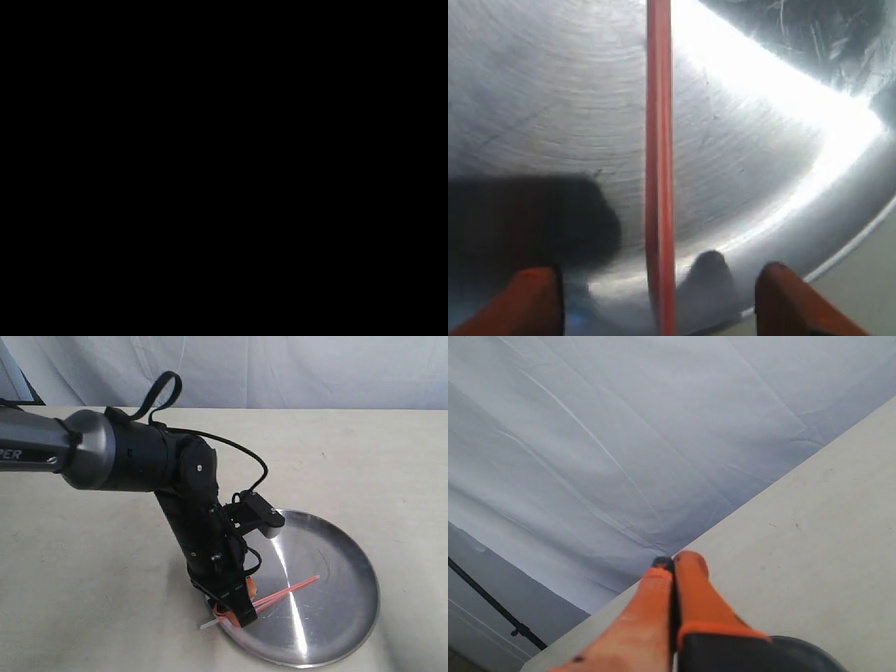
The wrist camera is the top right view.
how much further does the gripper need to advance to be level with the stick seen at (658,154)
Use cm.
3.7 cm.
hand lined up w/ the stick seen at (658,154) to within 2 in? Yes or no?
Yes.
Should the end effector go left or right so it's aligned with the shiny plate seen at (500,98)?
Left.
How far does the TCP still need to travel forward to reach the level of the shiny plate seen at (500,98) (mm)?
32 mm.
